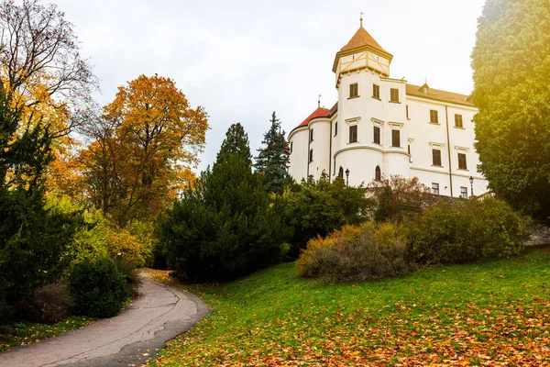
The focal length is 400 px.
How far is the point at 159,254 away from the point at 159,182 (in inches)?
240

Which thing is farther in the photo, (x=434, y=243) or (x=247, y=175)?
(x=247, y=175)

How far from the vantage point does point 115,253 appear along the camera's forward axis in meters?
18.0

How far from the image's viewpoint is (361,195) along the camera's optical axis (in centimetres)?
2420

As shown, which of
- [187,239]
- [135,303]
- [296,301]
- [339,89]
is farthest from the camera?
[339,89]

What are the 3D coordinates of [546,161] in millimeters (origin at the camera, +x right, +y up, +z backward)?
(9934, 821, -14570)

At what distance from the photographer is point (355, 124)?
37.6m

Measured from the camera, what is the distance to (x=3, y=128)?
9688mm

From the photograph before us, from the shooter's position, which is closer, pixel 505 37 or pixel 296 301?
pixel 296 301

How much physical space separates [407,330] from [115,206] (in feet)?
58.8

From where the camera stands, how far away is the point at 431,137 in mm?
42531

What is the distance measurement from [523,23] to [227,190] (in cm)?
1536

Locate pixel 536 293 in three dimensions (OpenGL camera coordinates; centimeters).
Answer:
(679, -284, -1034)

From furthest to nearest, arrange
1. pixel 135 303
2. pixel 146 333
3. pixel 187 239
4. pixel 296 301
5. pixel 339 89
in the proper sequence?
pixel 339 89
pixel 187 239
pixel 135 303
pixel 296 301
pixel 146 333

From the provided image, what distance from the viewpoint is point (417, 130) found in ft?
139

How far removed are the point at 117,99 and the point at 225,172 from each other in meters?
10.00

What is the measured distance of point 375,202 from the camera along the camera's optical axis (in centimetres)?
2514

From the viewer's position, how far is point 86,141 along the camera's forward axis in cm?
1958

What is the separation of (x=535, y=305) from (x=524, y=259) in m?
6.08

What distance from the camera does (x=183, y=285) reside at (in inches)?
865

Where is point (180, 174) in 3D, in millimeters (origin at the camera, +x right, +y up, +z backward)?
(-6515, 598, -27375)

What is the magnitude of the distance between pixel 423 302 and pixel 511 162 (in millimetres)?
7899

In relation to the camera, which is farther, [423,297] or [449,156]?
[449,156]
